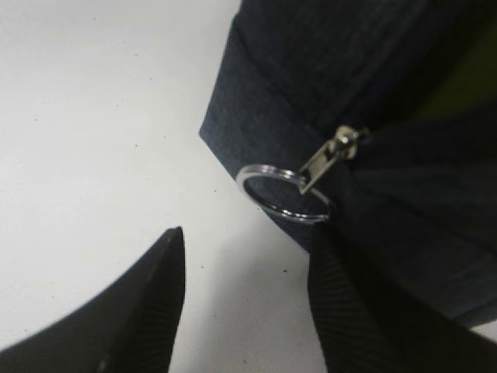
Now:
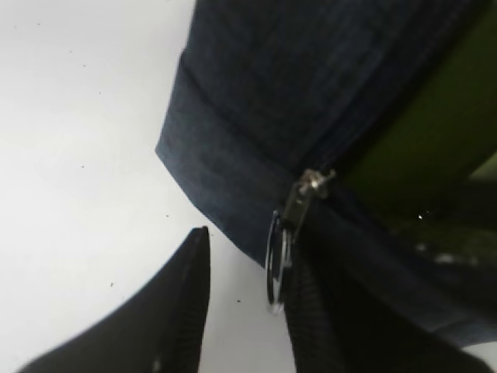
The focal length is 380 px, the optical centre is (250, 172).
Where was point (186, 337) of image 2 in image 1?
on the gripper
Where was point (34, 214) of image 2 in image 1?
[87, 195]
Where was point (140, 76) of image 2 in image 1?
[181, 72]
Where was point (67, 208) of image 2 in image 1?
[116, 190]
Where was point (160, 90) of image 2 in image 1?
[199, 84]
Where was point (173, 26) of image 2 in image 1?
[210, 25]
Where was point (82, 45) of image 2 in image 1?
[128, 45]
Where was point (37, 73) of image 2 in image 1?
[88, 71]
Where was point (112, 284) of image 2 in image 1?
hidden
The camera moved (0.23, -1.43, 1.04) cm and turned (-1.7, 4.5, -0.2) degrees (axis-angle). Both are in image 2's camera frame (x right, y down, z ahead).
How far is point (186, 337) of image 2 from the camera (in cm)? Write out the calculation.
In image 1: it moves with the camera, so can't triangulate
Estimated depth ≈ 8.1 cm
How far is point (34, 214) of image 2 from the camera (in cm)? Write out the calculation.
In image 1: (87, 195)
Lens distortion: small
With the camera's turn undone = (87, 195) rotated by (1.7, -4.5, 0.2) degrees = (51, 184)
Disparity in y = 184 − 214 = -30 px
Pixels from centre = 184 − 172 = 12 px
Depth = (focal length × move down − pixels from centre × move ahead) / disparity = (380 × (-1.43) − 12 × 1.04) / (-30) = (-543.4 − 12.48) / (-30) = -555.88 / (-30) = 18.5 cm
